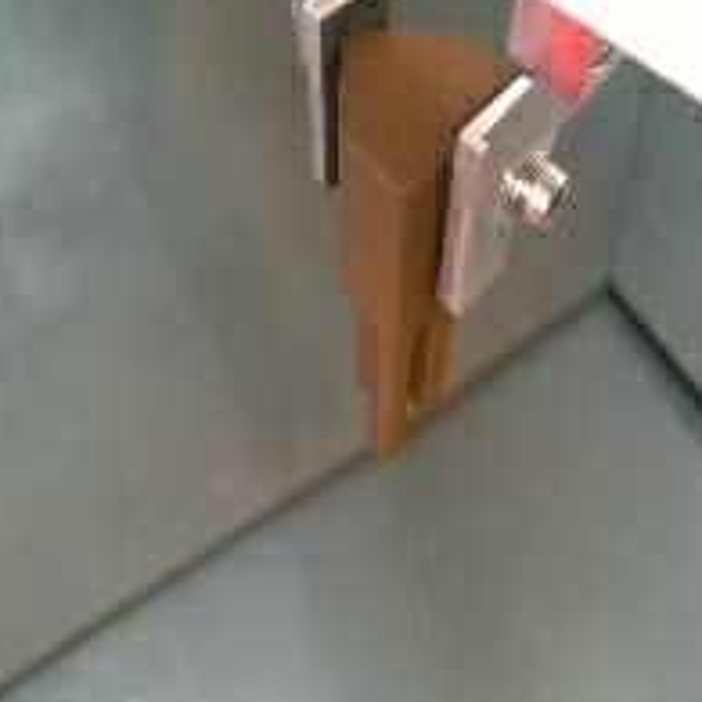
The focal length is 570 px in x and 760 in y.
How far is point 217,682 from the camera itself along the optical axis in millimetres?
225

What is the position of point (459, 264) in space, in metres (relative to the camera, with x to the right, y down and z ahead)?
(0.023, -0.014, 0.120)

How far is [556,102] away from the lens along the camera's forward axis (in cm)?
10.8

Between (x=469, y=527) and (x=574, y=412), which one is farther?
(x=574, y=412)

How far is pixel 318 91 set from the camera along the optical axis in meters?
0.135

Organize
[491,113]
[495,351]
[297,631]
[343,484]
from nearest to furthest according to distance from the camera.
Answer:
[491,113] < [297,631] < [343,484] < [495,351]

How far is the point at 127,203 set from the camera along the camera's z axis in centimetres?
21.6

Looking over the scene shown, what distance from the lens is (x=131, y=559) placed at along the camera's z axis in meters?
0.231

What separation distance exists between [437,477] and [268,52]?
0.158 metres

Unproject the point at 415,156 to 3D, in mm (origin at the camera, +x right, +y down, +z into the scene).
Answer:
(13, -30, 115)

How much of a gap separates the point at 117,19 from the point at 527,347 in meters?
0.219

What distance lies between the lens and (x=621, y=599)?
0.768 ft

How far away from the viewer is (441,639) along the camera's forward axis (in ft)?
0.754

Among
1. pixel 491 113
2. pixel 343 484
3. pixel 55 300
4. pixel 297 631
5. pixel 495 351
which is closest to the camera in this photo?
pixel 491 113

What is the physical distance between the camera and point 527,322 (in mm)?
286

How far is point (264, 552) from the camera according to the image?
248 millimetres

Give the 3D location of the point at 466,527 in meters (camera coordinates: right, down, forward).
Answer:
(0.051, 0.059, 0.251)

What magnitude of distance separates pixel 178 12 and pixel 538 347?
0.678ft

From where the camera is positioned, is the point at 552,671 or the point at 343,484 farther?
the point at 343,484

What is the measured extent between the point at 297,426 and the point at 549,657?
125 millimetres

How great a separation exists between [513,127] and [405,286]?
1.36 inches

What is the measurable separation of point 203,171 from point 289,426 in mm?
88

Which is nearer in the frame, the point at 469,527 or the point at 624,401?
the point at 469,527
